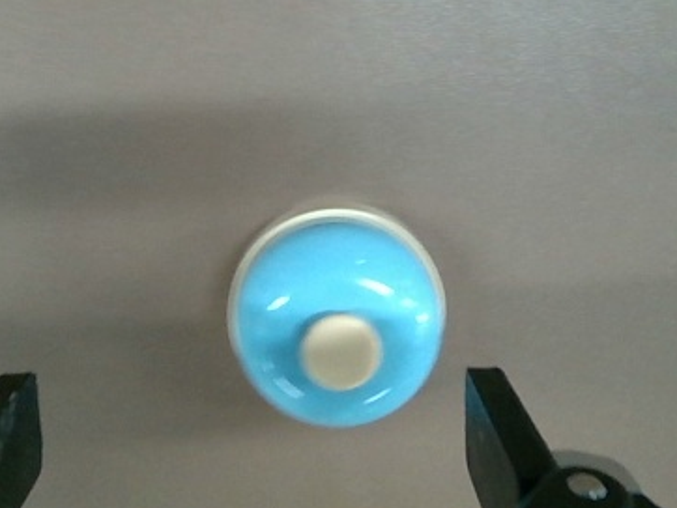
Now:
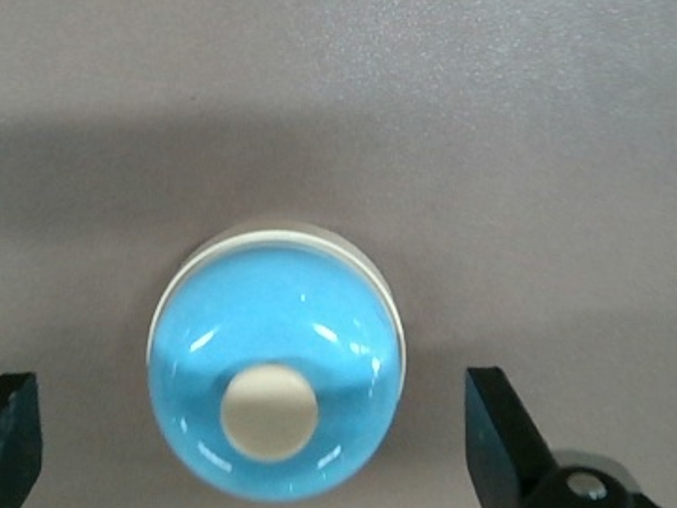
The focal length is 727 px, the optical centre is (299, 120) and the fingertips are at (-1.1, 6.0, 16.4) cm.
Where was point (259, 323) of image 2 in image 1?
[328, 283]
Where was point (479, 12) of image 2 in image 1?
[503, 26]
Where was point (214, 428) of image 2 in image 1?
[293, 367]
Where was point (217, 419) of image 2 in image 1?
[297, 359]
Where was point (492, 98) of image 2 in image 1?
[514, 98]
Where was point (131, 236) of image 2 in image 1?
[205, 214]
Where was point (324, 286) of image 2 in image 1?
[377, 253]
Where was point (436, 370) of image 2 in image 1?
[467, 323]
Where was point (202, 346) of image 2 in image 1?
[284, 302]
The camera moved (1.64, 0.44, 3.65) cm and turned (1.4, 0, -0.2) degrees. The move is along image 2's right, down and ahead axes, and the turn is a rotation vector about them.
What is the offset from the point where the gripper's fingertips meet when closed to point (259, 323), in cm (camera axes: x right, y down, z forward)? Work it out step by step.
Match in image 1: (328, 283)
Lens distortion: small
With the camera's turn undone = (328, 283) rotated by (-1.4, 0, 0.2) degrees = (328, 302)
Disparity in x = 328 − 259 = 69 px
Pixels from centre = 328 − 299 = 29 px
Depth = (focal length × move right − pixels from centre × move ahead) ÷ disparity = (727 × 1.64 − 29 × 3.65) ÷ 69 = (1192.28 − 105.85) ÷ 69 = 1086.43 ÷ 69 = 15.7 cm
Right of the camera = (x − centre x) × depth ÷ focal length = (259 − 299) × 15.7 ÷ 727 = -0.9 cm
Down from the camera = (y − centre y) × depth ÷ focal length = (323 − 120) × 15.7 ÷ 727 = 4.4 cm
Offset = (right, down, depth) − fingertips = (-0.9, 4.4, 15.7) − (-1.1, 6.0, 16.4) = (0.2, -1.6, -0.7) cm
Between the fingers? maybe
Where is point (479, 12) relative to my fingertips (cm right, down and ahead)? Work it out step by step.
Match in image 1: (503, 26)
Lens distortion: small
With the camera's turn undone = (503, 26) rotated by (-1.4, 0, 0.2) degrees = (503, 45)
Disparity in y = 45 − 12 = 33 px
Pixels from centre = 45 − 120 = -75 px
Depth = (focal length × move down − pixels from centre × move ahead) ÷ disparity = (727 × 0.44 − (-75) × 3.65) ÷ 33 = (319.88 − (-273.75)) ÷ 33 = 593.63 ÷ 33 = 18.0 cm
Right of the camera = (x − centre x) × depth ÷ focal length = (479 − 299) × 18.0 ÷ 727 = 4.5 cm
Down from the camera = (y − centre y) × depth ÷ focal length = (12 − 120) × 18.0 ÷ 727 = -2.7 cm
Offset = (right, down, depth) − fingertips = (4.5, -2.7, 18.0) − (-1.1, 6.0, 16.4) = (5.6, -8.7, 1.6) cm
Between the fingers? no
